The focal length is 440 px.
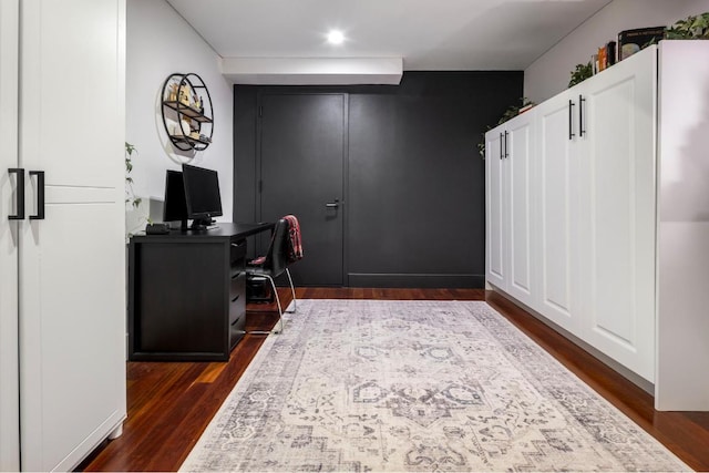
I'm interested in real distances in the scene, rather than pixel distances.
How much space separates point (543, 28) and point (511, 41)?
348mm

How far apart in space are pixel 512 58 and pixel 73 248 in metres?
4.48

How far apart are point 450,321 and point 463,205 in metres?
1.91

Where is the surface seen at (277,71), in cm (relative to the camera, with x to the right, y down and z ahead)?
(-80, -173, 456)

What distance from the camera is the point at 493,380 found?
2318mm

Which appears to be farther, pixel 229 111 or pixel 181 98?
pixel 229 111

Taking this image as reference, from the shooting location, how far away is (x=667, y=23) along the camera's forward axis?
8.95 ft

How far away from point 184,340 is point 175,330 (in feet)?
0.27

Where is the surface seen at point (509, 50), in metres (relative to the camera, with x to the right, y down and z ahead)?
(1.54, -1.85, 4.34)

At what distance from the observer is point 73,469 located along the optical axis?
4.89ft

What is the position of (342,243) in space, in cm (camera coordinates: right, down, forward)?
(-14, 8, 509)

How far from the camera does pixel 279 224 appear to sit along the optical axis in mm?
3260

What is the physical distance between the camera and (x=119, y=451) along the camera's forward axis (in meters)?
1.65

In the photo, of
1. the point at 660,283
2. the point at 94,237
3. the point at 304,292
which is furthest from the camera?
the point at 304,292

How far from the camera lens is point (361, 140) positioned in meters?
5.04

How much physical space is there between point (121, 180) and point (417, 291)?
3.63 metres

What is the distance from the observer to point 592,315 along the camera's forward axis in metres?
2.57

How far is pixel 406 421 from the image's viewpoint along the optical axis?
1.86 m

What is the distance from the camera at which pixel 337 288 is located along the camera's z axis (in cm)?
505

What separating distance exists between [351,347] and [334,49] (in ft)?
9.69

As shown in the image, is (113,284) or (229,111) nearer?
(113,284)

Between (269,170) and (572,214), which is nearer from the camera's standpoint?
(572,214)

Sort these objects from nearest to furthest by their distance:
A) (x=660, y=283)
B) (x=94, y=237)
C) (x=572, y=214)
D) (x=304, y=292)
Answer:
(x=94, y=237), (x=660, y=283), (x=572, y=214), (x=304, y=292)
